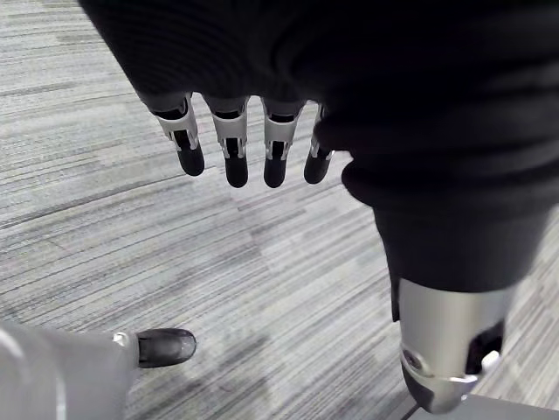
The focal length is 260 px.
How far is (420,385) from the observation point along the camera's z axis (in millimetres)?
174

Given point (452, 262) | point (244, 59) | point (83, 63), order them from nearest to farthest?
point (244, 59)
point (452, 262)
point (83, 63)

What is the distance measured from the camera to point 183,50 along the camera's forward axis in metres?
0.057

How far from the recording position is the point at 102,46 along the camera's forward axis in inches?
25.83

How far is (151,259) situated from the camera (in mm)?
536

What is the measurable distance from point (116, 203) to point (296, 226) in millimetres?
404

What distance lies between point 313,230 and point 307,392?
0.363 m

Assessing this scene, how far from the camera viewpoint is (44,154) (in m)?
0.529

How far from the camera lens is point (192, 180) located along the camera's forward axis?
0.624m

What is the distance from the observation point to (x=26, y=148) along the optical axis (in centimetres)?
52.1

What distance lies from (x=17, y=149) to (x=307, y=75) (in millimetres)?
707

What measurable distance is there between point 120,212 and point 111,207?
0.019 meters

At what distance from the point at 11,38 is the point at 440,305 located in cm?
94.1

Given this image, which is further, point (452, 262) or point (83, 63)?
point (83, 63)

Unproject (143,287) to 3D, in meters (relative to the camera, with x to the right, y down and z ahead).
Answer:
(-0.276, 0.133, 0.514)

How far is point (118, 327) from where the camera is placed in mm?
479

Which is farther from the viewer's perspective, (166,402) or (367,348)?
(367,348)

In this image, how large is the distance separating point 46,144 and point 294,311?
2.054ft

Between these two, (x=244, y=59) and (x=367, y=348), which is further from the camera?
(x=367, y=348)

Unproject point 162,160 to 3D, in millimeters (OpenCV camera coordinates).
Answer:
(-287, -134, 613)

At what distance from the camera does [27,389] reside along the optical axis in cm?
20.1

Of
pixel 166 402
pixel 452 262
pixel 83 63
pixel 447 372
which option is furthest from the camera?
pixel 83 63

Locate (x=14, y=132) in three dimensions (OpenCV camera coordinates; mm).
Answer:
(-540, -171, 522)
